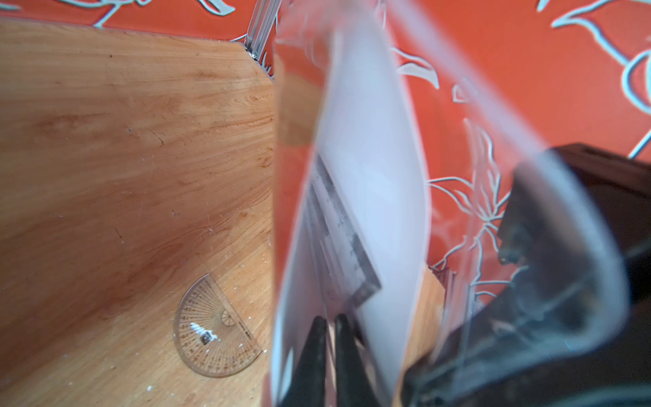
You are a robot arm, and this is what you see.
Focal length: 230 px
Prompt: What lateral correction lines the TCP up with the ruler at [218, 346]?
(1) 0.110 m left (2) 0.110 m right
Response: 1

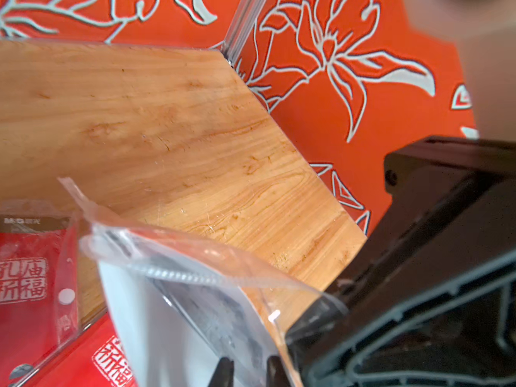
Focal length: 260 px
Prompt: What lateral correction lines the TCP up with the red card at [12, 309]?
(1) 0.190 m left (2) 0.190 m right
Response: 1

